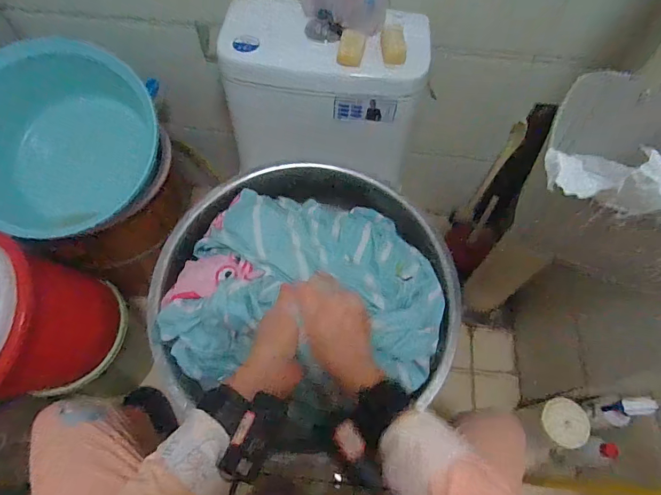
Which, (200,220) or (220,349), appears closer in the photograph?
(220,349)

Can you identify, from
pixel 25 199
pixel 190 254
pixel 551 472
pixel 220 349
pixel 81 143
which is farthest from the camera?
pixel 551 472

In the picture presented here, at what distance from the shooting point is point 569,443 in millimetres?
900

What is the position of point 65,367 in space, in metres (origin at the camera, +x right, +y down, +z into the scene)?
(-0.539, 0.244, 0.817)

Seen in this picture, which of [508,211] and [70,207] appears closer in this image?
[70,207]

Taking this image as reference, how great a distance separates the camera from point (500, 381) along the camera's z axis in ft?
3.642

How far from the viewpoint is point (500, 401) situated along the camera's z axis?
109.8 cm

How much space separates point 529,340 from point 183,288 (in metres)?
0.864

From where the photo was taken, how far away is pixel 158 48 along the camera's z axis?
1.030 m

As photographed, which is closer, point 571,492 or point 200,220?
point 200,220

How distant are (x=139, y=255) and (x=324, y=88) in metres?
0.545

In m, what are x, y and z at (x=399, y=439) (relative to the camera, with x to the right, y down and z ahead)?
(0.061, 0.169, 0.353)

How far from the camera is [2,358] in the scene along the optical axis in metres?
0.613

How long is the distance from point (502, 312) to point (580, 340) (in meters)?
0.258

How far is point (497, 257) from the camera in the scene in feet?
3.511

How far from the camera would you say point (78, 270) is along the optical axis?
2.643 feet

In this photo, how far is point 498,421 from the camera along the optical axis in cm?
63.5

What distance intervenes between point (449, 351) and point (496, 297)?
1.909 ft

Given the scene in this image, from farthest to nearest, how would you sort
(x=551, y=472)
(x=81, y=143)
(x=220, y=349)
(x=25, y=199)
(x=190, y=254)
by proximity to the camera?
(x=551, y=472) > (x=81, y=143) > (x=25, y=199) > (x=190, y=254) > (x=220, y=349)

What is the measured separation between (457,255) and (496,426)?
25.37 inches

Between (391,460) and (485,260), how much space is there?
86.0 cm

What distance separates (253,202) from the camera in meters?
0.640

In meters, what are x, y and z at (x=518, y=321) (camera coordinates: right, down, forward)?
(0.493, 0.195, 1.054)
